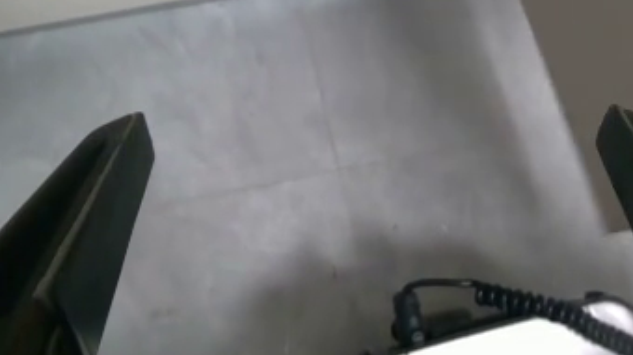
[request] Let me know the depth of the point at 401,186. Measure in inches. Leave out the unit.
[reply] 31.3
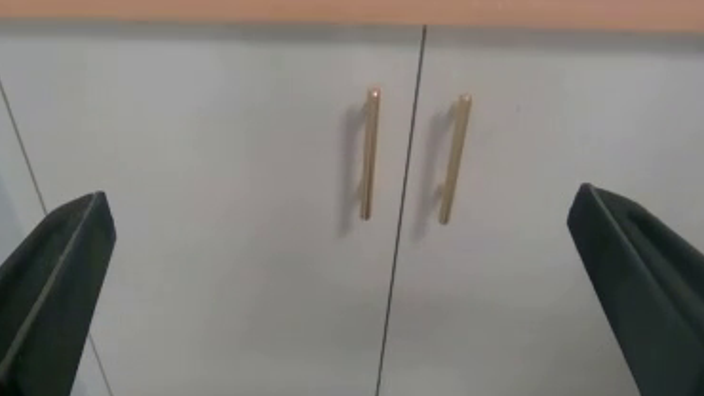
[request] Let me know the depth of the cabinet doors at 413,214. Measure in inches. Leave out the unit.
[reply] 25.1
